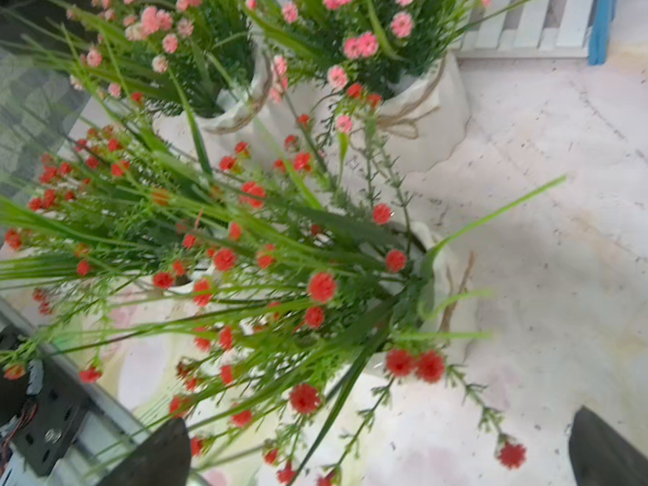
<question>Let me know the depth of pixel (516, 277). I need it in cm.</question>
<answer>24.8 cm</answer>
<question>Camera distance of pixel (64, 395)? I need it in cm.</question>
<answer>42.9 cm</answer>
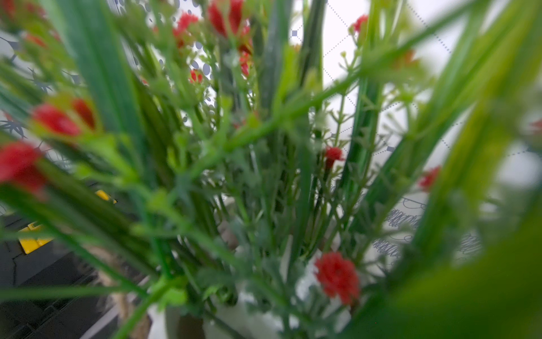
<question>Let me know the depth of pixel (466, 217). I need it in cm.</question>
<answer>5.6 cm</answer>
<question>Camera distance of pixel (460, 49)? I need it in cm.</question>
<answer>6.2 cm</answer>
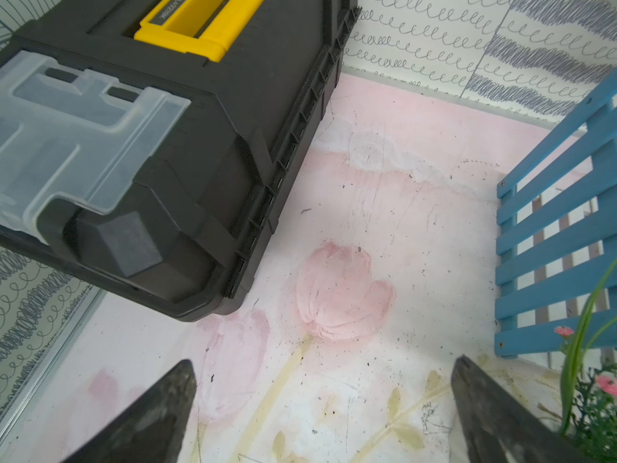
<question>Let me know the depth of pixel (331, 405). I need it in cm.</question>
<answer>25.6 cm</answer>
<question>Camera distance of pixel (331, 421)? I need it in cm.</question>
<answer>25.2 cm</answer>
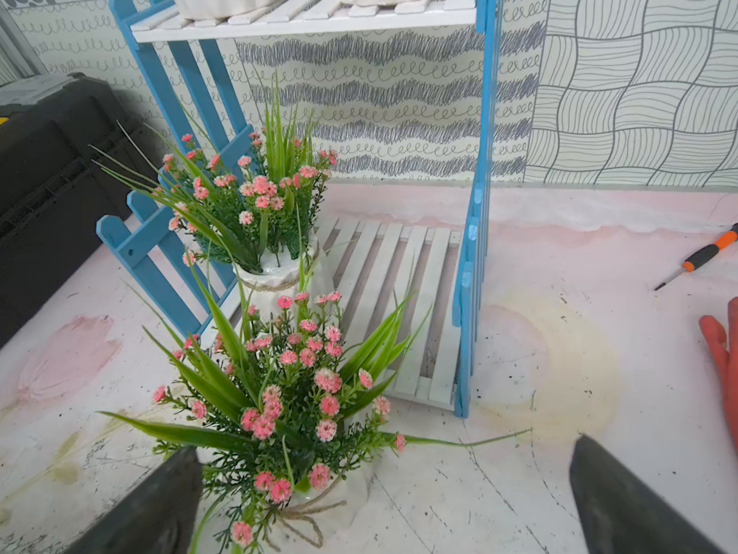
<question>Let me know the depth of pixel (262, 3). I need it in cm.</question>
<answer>26.8 cm</answer>
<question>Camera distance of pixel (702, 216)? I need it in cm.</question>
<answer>44.7 cm</answer>
